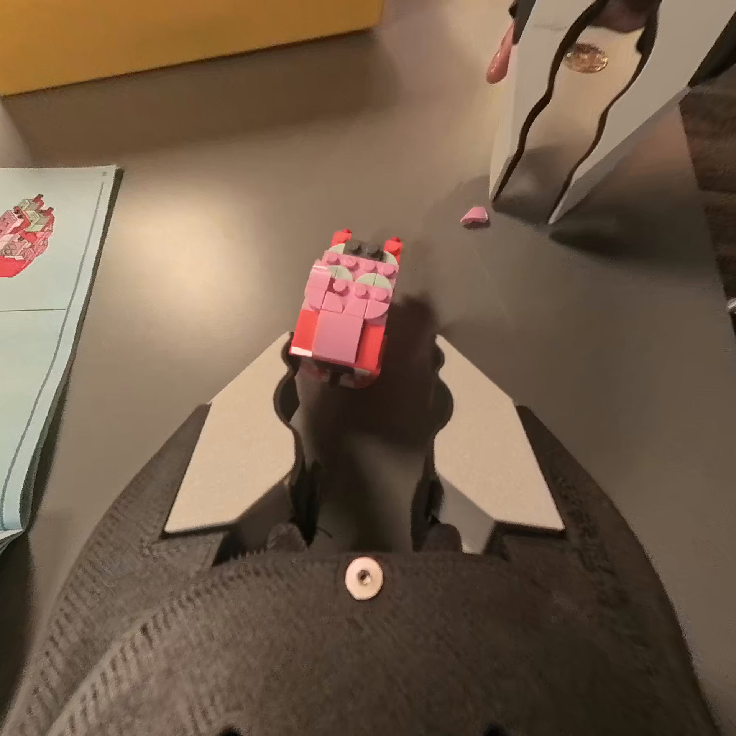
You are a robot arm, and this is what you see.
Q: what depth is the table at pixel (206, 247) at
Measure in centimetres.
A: 17.3 cm
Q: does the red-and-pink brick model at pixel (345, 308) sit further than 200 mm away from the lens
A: nope
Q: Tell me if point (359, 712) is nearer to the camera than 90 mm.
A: yep
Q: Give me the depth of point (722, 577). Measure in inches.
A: 5.1 in
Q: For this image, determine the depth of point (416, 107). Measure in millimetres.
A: 211 mm
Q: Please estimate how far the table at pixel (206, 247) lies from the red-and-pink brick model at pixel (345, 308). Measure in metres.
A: 0.110 m
